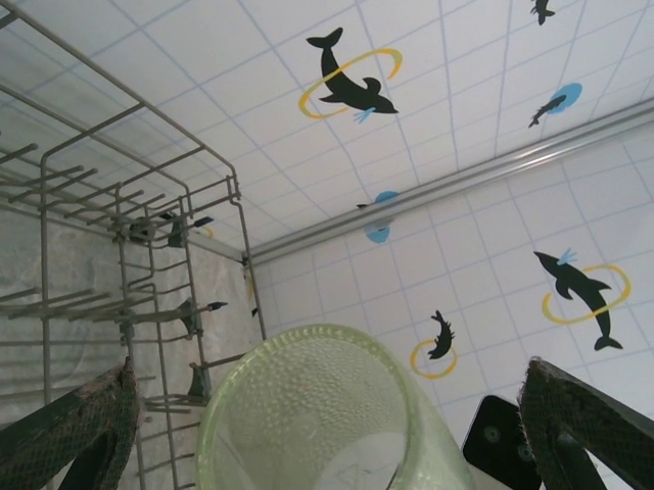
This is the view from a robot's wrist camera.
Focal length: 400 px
The spot at pixel column 559, row 223 is further than the spot at pixel column 142, row 112 by how much?
259mm.
How far off is the spot at pixel column 199, row 30 from whoever took this picture?
349mm.
Who's closer to the camera, the spot at pixel column 391, row 177 or the spot at pixel column 568, row 459?
The spot at pixel column 568, row 459.
Tell me the distance from the viewpoint to the spot at pixel column 649, row 360.
597mm.
